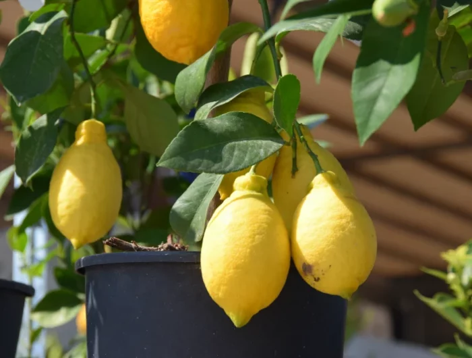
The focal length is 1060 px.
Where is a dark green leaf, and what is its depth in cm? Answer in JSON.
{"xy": [221, 144], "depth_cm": 74.6}
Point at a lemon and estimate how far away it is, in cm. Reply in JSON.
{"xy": [245, 251], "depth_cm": 71.9}
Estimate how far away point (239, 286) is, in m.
0.717
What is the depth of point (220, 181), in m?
0.813
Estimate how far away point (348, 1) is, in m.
0.643
